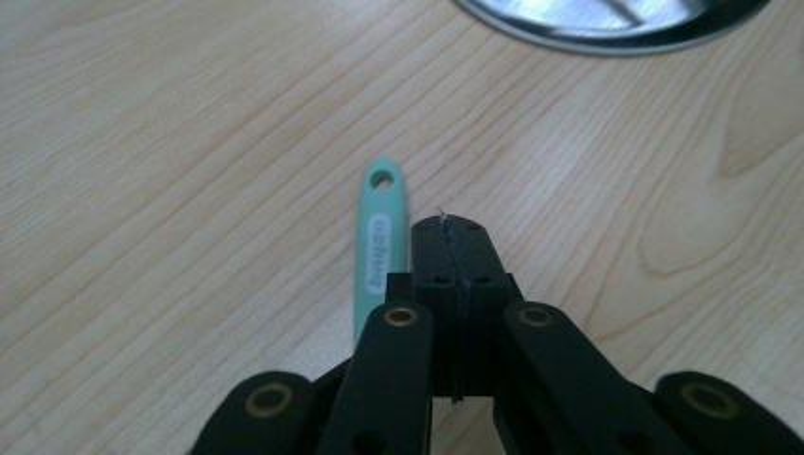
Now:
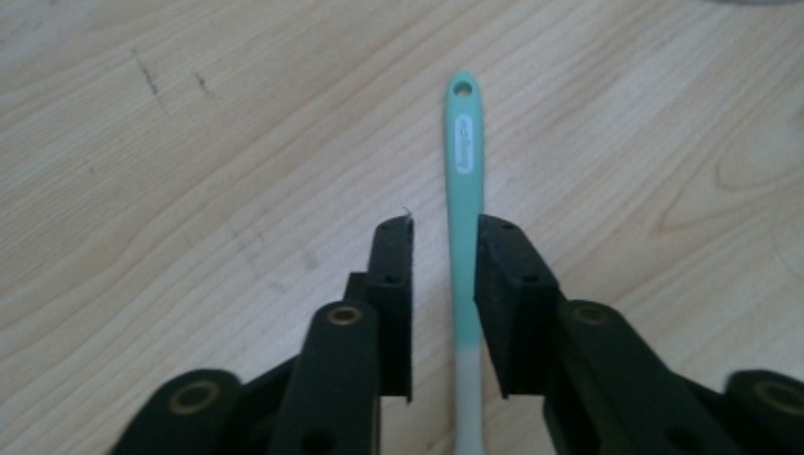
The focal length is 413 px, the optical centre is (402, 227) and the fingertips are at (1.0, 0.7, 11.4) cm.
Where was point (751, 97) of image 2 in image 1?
[660, 158]
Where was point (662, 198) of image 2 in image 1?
[580, 300]
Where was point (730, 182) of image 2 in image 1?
[660, 266]
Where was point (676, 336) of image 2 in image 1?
out of view
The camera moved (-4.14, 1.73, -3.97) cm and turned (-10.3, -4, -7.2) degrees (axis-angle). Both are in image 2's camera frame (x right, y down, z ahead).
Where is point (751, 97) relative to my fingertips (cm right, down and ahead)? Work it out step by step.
Match in image 1: (660, 158)
Lens distortion: small
With the camera's turn undone = (660, 158) rotated by (10.3, 4, 7.2) degrees = (726, 112)
Parallax in x = 726 - 751 = -25 px
Pixels from centre = 726 - 402 = 324 px
Depth = (focal length * move right - pixels from centre * move ahead) / parallax = (413 * (-4.14) - 324 * (-3.97)) / (-25) = (-1709.82 - (-1286.28)) / (-25) = -423.54 / (-25) = 16.9 cm
Right of the camera ~ 14.5 cm
Down from the camera ~ -5.4 cm
From the fingertips = (right, down, depth) - fingertips = (14.5, -5.4, 16.9) - (1.0, 0.7, 11.4) = (13.5, -6.1, 5.5) cm
Is that point where the fingertips would close? no
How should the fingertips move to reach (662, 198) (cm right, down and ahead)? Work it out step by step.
Match in image 1: (580, 300)
Lens distortion: small
With the camera's turn undone = (580, 300) rotated by (10.3, 4, 7.2) degrees = (605, 250)
Parallax in x = 605 - 662 = -57 px
Pixels from centre = 605 - 402 = 203 px
Depth = (focal length * move right - pixels from centre * move ahead) / parallax = (413 * (-4.14) - 203 * (-3.97)) / (-57) = (-1709.82 - (-805.91)) / (-57) = -903.91 / (-57) = 15.9 cm
Right of the camera = (x - centre x) * depth / focal length = (662 - 402) * 15.9 / 413 = 10.0 cm
Down from the camera = (y - centre y) * depth / focal length = (198 - 227) * 15.9 / 413 = -1.1 cm
From the fingertips = (right, down, depth) - fingertips = (10.0, -1.1, 15.9) - (1.0, 0.7, 11.4) = (9.0, -1.8, 4.5) cm
Is that point where the fingertips would close? no
